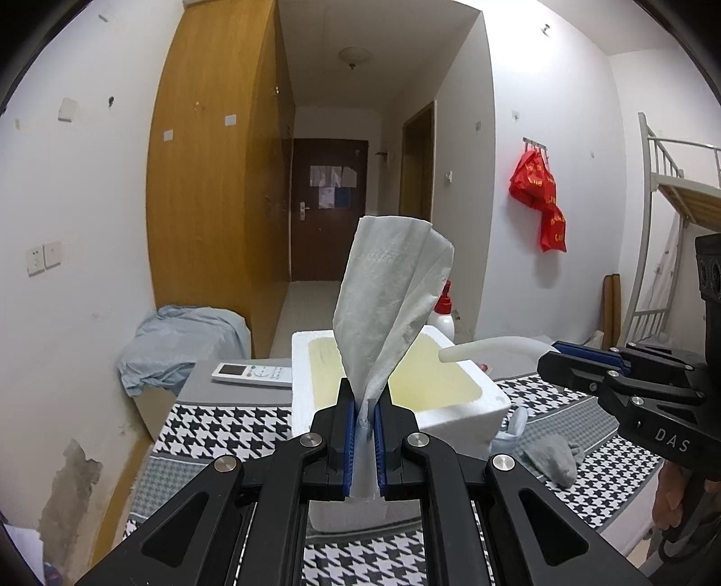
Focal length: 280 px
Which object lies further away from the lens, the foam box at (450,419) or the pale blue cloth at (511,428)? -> The pale blue cloth
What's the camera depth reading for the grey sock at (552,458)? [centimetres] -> 28.0 cm
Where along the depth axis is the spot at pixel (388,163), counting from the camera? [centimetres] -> 306.0 cm
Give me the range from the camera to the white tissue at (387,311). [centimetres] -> 9.8 cm
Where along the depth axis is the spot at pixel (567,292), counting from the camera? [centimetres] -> 158.2 cm
